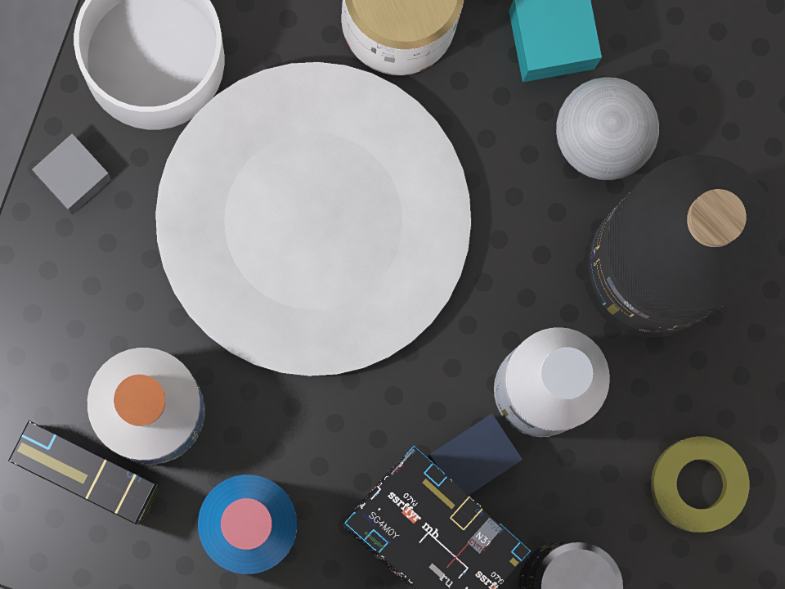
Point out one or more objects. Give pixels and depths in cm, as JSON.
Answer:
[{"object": "block", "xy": [477, 455], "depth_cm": 187.7}, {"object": "box", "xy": [432, 530], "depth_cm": 173.5}]

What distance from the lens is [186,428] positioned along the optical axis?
1799mm

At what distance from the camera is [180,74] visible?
6.313 ft

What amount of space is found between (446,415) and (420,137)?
7.02 inches

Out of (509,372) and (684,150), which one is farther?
(684,150)

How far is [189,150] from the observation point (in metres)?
1.91

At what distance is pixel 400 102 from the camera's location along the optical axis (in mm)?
1913

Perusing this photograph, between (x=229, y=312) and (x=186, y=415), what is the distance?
0.13m

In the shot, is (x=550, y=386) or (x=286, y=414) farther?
(x=286, y=414)

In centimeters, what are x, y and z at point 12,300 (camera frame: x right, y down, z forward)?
(-24.2, 0.4, 191.3)

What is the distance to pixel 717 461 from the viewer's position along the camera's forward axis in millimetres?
1899

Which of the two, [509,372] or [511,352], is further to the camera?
[511,352]

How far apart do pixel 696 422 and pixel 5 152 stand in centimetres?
102.3

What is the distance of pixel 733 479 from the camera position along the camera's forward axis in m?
1.90

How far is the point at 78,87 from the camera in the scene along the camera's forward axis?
75.80 inches

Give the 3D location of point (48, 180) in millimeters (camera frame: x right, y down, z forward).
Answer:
(-216, -72, 1886)

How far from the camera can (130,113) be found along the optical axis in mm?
1860

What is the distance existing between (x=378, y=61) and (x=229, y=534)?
1.069ft
